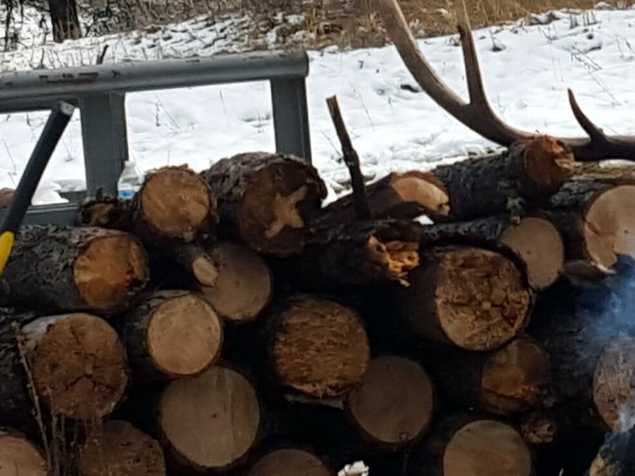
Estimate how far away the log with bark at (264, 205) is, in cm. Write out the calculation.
Edge pixels: (212, 195), (327, 195)
Physical size ≈ 30.9 cm
Size in the image = 327 − 212 = 115 px
Focal length ≈ 1520 px
Distance from the camera = focal length × physical size ÷ size in the image = 1520 × 30.9 ÷ 115 = 408.4 cm
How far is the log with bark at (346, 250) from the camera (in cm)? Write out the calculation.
Edge pixels: (287, 264), (420, 258)
Physical size ≈ 35.8 cm
Size in the image = √((420 − 287)² + (264 − 258)²) = 133 px
Distance from the camera = focal length × physical size ÷ size in the image = 1520 × 35.8 ÷ 133 = 409.1 cm
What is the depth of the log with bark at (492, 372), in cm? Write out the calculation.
Edge pixels: (439, 386), (550, 362)
Physical size ≈ 32.0 cm
Size in the image = √((550 − 439)² + (386 − 362)²) = 114 px
Distance from the camera = focal length × physical size ÷ size in the image = 1520 × 32.0 ÷ 114 = 426.7 cm
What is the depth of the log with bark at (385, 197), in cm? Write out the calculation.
Edge pixels: (322, 210), (449, 204)
Physical size ≈ 37.0 cm
Size in the image = √((449 − 322)² + (210 − 204)²) = 127 px
Distance from the camera = focal length × physical size ÷ size in the image = 1520 × 37.0 ÷ 127 = 442.8 cm
